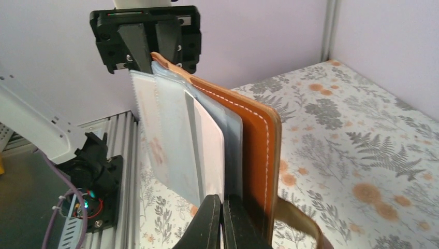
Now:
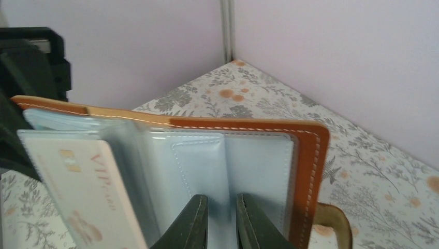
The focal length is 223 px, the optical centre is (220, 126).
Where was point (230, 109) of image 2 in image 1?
[316, 100]
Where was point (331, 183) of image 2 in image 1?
[409, 180]
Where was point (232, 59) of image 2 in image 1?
[327, 59]
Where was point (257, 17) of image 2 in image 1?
[361, 18]
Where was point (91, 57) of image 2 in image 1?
[212, 42]
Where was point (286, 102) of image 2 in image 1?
[376, 103]
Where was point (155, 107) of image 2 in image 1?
[250, 89]
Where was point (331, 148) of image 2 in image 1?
[418, 150]
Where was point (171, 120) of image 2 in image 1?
moved
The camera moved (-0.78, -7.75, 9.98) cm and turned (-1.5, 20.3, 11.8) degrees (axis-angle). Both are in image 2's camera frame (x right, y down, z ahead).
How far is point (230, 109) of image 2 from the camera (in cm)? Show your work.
Same point in image 1: (316, 100)
Lens distortion: small
With the camera's turn undone = (316, 100) rotated by (1.5, -20.3, -11.8) degrees = (225, 86)
Shift in y = 86 - 109 = -23 px
Pixels from centre = 86 - 126 = -40 px
Depth = (focal length × move down - pixels from centre × move ahead) / shift = (223 × (-7.75) - (-40) × 9.98) / (-23) = (-1728.25 - (-399.2)) / (-23) = -1329.05 / (-23) = 57.8 cm
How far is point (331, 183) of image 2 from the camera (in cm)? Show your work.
Same point in image 1: (409, 180)
Lens distortion: small
With the camera's turn undone = (409, 180) rotated by (1.5, -20.3, -11.8) degrees = (306, 139)
Shift in y = 139 - 183 = -44 px
Pixels from centre = 139 - 126 = 13 px
Depth = (focal length × move down - pixels from centre × move ahead) / shift = (223 × (-7.75) - 13 × 9.98) / (-44) = (-1728.25 - 129.74) / (-44) = -1857.99 / (-44) = 42.2 cm
